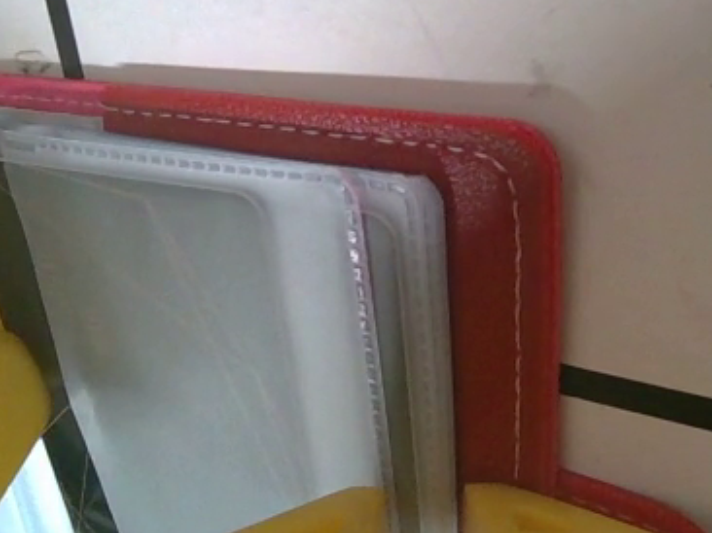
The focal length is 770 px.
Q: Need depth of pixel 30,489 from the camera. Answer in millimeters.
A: 146 millimetres
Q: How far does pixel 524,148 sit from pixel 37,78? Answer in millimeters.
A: 70 millimetres
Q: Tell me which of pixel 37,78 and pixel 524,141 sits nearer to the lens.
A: pixel 524,141
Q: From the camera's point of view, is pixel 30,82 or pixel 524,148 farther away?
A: pixel 30,82
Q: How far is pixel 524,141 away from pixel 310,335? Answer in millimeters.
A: 34 millimetres
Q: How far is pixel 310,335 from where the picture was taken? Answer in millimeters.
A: 89 millimetres
